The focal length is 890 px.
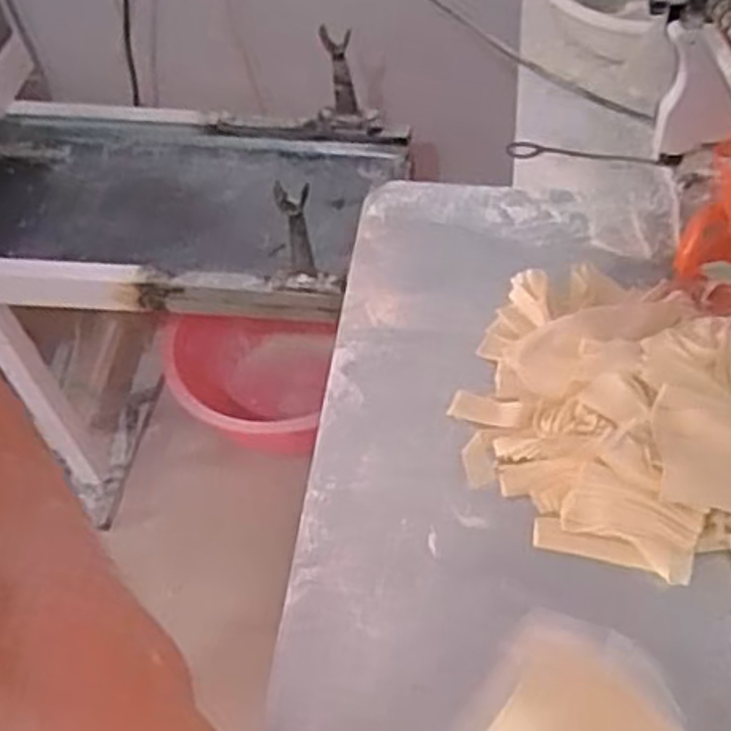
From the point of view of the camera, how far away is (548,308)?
32.89 inches

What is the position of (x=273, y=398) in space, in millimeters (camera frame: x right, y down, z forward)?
(-181, 69, 1875)

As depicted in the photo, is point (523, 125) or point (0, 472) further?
point (523, 125)

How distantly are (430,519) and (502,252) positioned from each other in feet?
1.012

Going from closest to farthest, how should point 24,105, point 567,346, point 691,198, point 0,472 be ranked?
point 0,472, point 567,346, point 691,198, point 24,105

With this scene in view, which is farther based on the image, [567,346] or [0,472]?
[567,346]

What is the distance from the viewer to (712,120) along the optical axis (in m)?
0.901

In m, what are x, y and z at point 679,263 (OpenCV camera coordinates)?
(0.309, -0.100, 0.846)

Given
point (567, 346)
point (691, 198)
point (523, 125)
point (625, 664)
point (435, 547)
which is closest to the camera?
point (625, 664)

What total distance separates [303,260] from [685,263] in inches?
19.75

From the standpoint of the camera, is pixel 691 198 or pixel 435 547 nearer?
pixel 435 547

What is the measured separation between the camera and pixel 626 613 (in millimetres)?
662

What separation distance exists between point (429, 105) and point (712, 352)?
0.810 m

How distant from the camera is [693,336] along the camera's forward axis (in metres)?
0.751

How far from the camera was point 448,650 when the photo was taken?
2.165 ft

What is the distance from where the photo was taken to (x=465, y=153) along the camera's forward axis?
150.1 centimetres

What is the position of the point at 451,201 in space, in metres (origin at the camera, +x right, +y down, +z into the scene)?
(0.093, -0.173, 0.943)

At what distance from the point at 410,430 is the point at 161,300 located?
575 millimetres

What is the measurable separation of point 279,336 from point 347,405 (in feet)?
3.565

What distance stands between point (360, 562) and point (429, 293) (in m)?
0.284

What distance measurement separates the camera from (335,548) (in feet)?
2.347

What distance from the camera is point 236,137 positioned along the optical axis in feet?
4.744

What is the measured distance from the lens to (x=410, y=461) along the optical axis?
75.6cm
